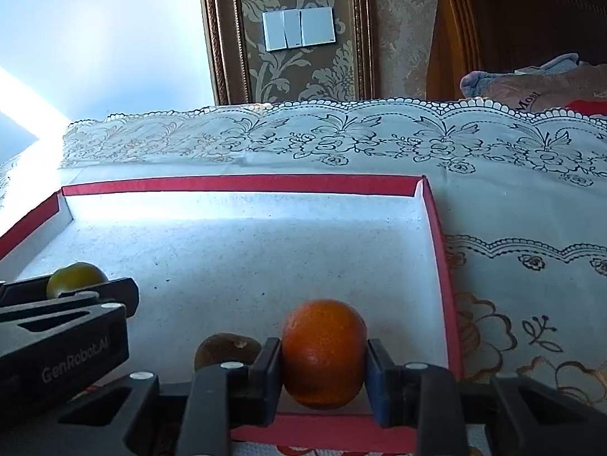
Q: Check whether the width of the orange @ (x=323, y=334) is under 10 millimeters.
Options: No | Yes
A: No
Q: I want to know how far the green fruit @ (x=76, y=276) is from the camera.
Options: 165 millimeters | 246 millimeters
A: 165 millimeters
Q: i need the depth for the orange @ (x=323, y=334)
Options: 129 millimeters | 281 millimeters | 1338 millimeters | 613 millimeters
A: 129 millimeters
